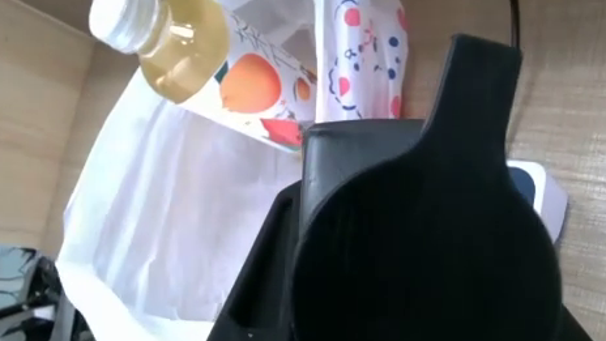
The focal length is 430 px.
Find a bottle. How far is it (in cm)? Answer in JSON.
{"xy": [213, 67], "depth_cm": 26.0}
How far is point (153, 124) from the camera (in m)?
0.37
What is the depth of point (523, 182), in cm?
20.2
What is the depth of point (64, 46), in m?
0.62
